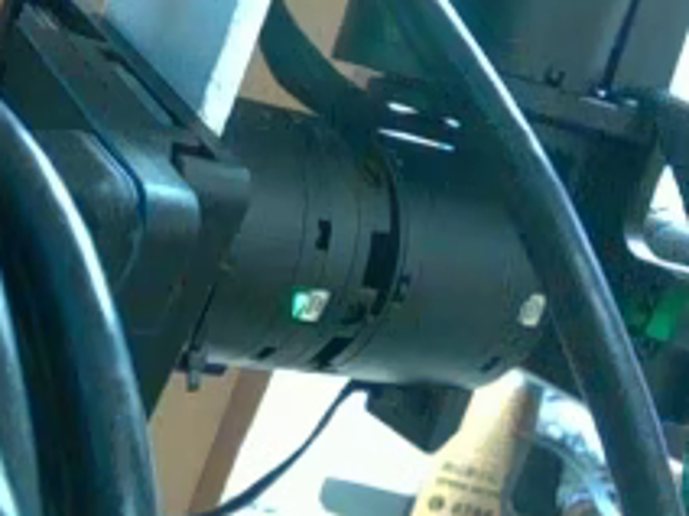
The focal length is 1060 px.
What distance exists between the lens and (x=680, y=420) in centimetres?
27.0

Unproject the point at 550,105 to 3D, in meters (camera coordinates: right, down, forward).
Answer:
(0.042, -0.032, 0.243)

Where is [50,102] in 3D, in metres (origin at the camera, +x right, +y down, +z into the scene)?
(-0.049, -0.026, 0.171)

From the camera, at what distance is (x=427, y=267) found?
0.236 meters

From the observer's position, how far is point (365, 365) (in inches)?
9.47

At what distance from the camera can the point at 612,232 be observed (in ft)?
0.858

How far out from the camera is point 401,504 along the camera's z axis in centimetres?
282.1

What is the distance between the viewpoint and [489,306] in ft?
0.818

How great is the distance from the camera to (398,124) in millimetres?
242

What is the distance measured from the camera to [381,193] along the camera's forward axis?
0.761 feet

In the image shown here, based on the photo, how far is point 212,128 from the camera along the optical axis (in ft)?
0.647
